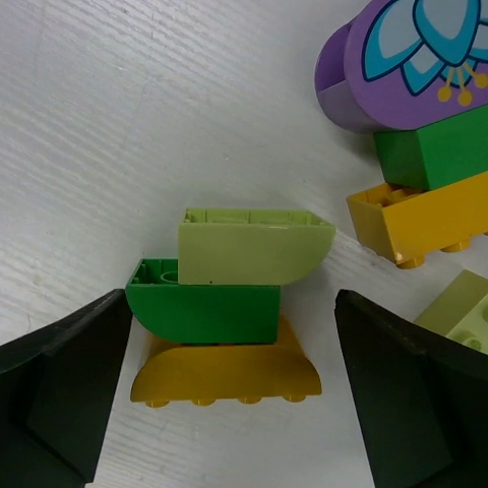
In a sideways sweep starting at the far right edge of the camera view, does the gripper line up with the small dark green brick @ <462, 146> before or after its current spot?
Answer: Before
Where should a robot be, left or right of the yellow lego @ <475, 314>, to pull it away from the side edge of the picture it's nearest?
Answer: Left
